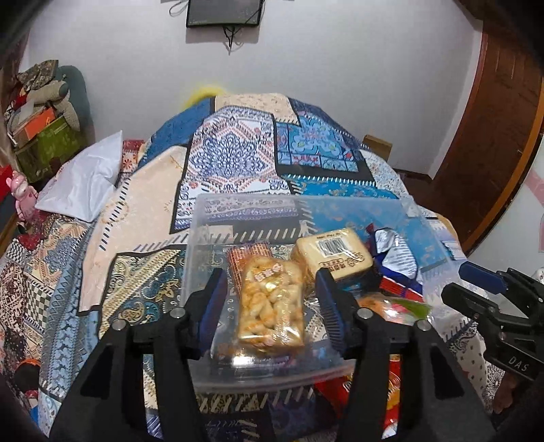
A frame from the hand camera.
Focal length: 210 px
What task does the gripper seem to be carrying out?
It seems to be picking packaged items out of, or placing them into, a clear plastic bin.

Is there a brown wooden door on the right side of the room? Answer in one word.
Yes

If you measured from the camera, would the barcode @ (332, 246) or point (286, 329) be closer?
point (286, 329)

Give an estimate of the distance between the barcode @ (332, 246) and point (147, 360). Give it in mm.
211 mm

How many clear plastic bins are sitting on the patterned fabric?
One bin

